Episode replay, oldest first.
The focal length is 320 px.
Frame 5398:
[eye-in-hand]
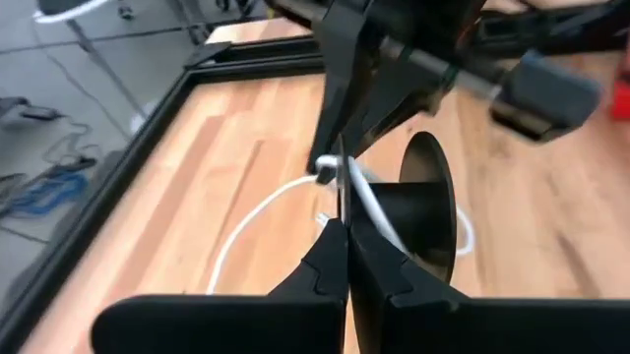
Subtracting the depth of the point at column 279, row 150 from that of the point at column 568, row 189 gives -0.099 meters.
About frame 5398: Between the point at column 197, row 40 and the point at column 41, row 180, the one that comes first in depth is the point at column 41, row 180.
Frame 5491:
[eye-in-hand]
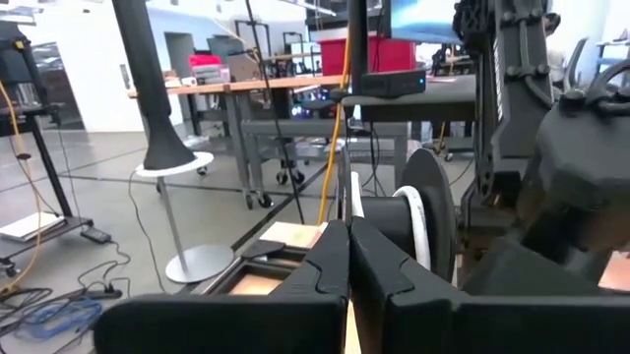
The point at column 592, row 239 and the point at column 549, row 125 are 0.063 meters apart.
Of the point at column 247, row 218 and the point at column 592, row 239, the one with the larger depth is the point at column 247, row 218.
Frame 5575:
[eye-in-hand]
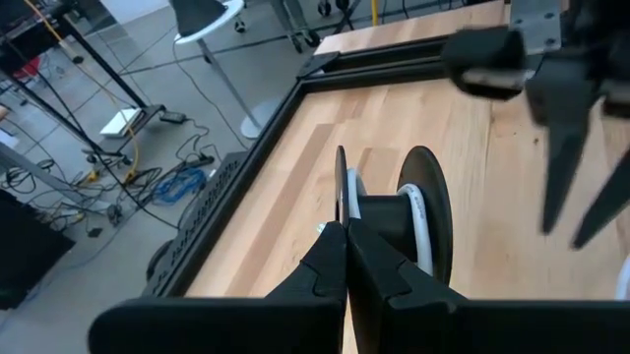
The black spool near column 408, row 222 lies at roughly 0.121 meters from the camera.
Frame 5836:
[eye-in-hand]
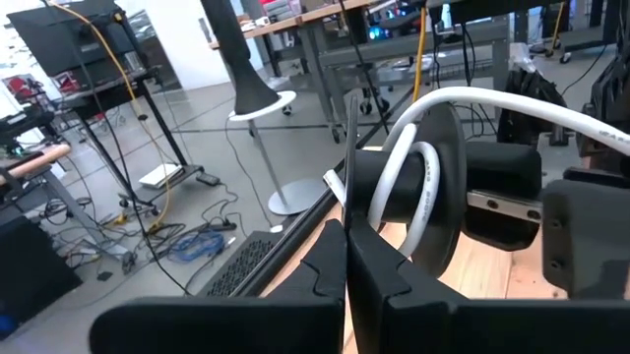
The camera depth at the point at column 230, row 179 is 2.614 meters.
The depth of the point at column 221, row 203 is 2.301 meters.
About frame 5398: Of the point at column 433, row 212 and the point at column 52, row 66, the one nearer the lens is the point at column 433, row 212.
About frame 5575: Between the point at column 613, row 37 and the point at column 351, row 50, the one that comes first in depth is the point at column 613, row 37.
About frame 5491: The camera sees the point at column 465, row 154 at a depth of 3.479 meters.
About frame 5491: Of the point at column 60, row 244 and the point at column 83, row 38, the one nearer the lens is the point at column 60, row 244.
